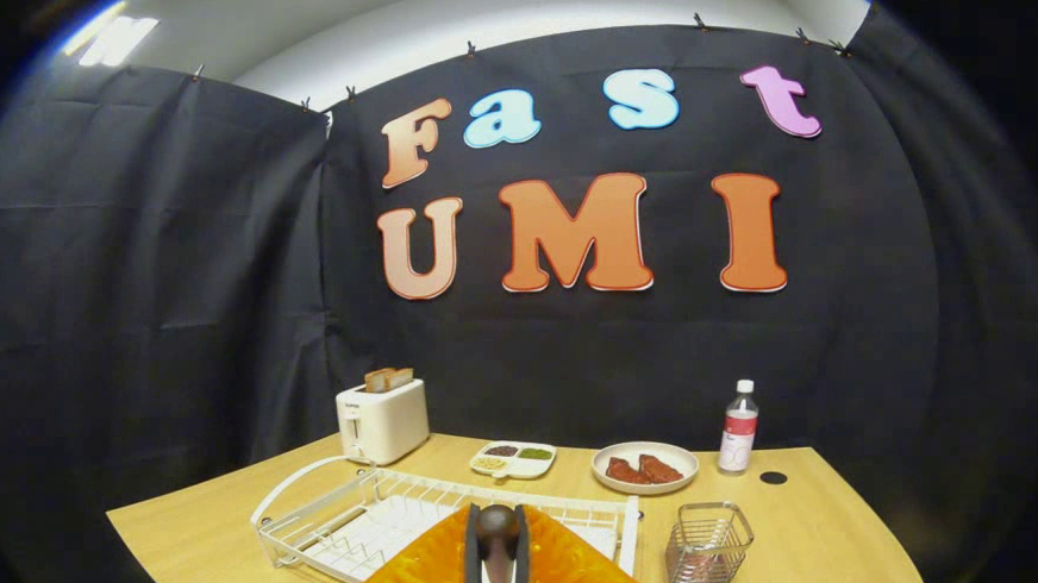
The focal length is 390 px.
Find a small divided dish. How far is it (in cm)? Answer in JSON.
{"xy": [513, 458], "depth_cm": 68.8}
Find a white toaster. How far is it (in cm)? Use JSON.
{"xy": [381, 419], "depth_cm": 67.3}
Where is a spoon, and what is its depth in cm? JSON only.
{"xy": [498, 534], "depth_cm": 11.6}
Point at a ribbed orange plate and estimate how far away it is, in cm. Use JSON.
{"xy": [573, 574], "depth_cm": 8.9}
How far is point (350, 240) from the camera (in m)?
1.10
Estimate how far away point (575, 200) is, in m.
0.80
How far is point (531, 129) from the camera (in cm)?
83.4
